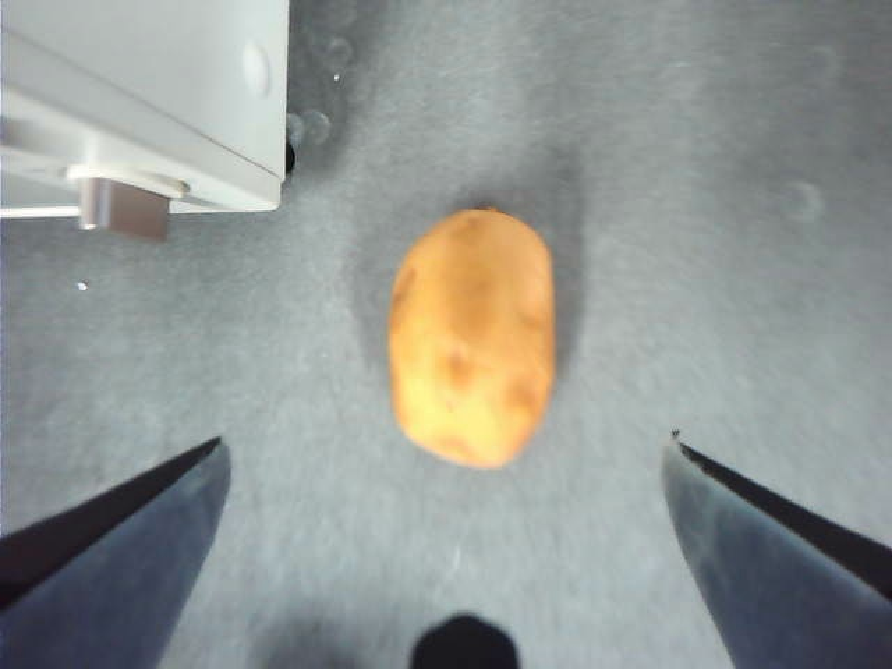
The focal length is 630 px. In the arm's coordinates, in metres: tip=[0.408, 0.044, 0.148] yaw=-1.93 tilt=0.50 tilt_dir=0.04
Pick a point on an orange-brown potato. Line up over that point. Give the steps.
Orange-brown potato: pixel (473, 336)
Where the gripper would land: (507, 429)
Error right in the picture ≈ -0.011 m
Error up in the picture ≈ 0.032 m
Picture right, in the arm's axes = (cos(yaw), sin(yaw)) = (cos(-1.93), sin(-1.93)) = (-0.352, -0.936)
Picture up, in the arm's axes = (-sin(yaw), cos(yaw)) = (0.936, -0.352)
Move = error right × picture right + error up × picture up = -0.011 × (-0.352, -0.936) + 0.032 × (0.936, -0.352) = (0.034, -0.001) m
Target = tip + move = (0.408, 0.044) + (0.034, -0.001) = (0.442, 0.043) m
Length of the move = √(0.034² + (-0.001)²) = 0.034 m
Lined up before moving (within 0.02 m)? 0.034 ≥ 0.02, so no
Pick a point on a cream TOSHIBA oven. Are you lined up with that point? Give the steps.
Cream TOSHIBA oven: pixel (141, 98)
Where the gripper would land: (507, 429)
Error right in the picture ≈ -0.090 m
Error up in the picture ≈ 0.091 m
Picture right, in the arm's axes = (cos(yaw), sin(yaw)) = (cos(-1.93), sin(-1.93)) = (-0.352, -0.936)
Picture up, in the arm's axes = (-sin(yaw), cos(yaw)) = (0.936, -0.352)
Move = error right × picture right + error up × picture up = -0.090 × (-0.352, -0.936) + 0.091 × (0.936, -0.352) = (0.117, 0.052) m
Target = tip + move = (0.408, 0.044) + (0.117, 0.052) = (0.525, 0.096) m
Length of the move = √(0.117² + 0.052²) = 0.128 m
Lined up (within 0.02 m)? 0.128 ≥ 0.02, so no
